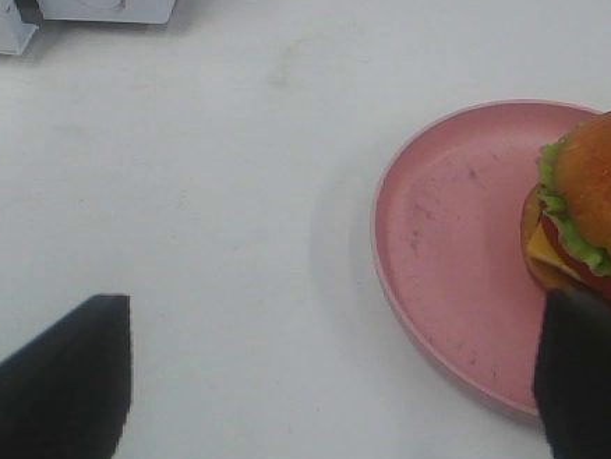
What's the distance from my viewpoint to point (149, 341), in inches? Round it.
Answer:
15 in
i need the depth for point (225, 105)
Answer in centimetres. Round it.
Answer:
48 cm
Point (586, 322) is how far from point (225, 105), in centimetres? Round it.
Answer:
40 cm
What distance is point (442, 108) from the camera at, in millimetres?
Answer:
473 mm
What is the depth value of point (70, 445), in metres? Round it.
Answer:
0.10 m
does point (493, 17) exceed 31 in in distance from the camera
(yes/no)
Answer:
No
